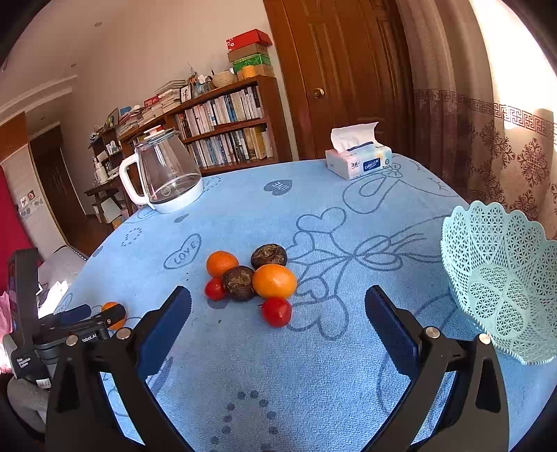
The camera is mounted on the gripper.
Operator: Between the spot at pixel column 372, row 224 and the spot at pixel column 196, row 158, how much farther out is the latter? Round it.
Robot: 124 cm
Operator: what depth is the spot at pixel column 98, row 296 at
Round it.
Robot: 26 cm
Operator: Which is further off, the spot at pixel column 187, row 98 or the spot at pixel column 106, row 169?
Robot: The spot at pixel column 106, row 169
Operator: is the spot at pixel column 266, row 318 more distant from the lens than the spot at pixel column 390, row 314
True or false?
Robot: True
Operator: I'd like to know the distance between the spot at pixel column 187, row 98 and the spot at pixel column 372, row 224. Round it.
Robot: 151 cm
